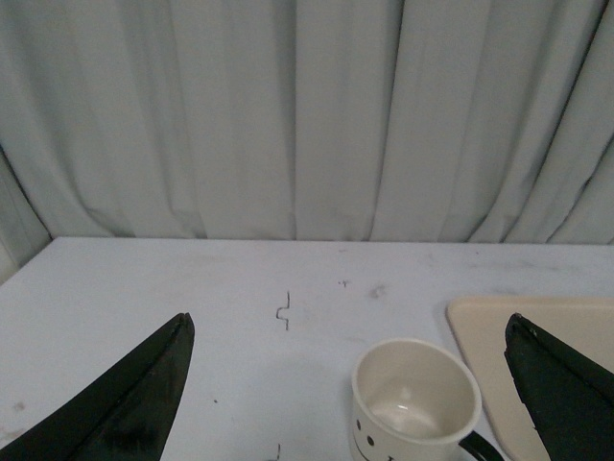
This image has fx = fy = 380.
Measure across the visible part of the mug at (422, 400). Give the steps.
Real size ≈ 9.1 cm
Edges: (353, 400), (481, 400)
Size in the image = 481 - 353 = 128 px
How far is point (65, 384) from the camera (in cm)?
38.3
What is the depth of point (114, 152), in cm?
51.0
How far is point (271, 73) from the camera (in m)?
0.455
